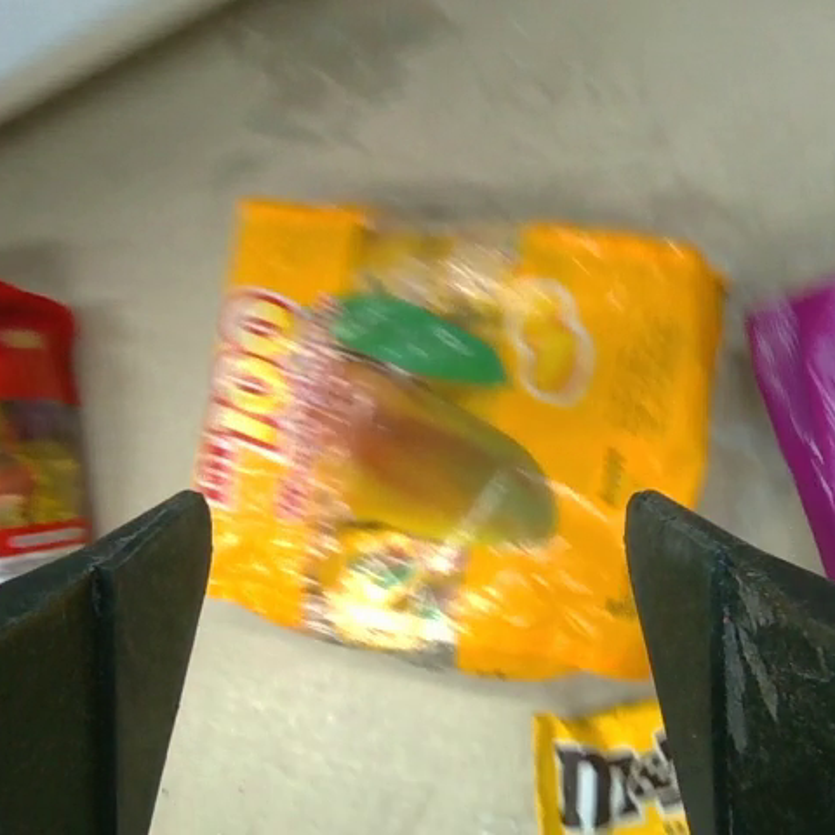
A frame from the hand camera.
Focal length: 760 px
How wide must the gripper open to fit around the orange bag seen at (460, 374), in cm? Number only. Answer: 14.9
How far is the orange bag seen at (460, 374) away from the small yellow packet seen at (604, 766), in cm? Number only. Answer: 13.7
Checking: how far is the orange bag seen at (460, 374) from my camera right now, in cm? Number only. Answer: 22.0
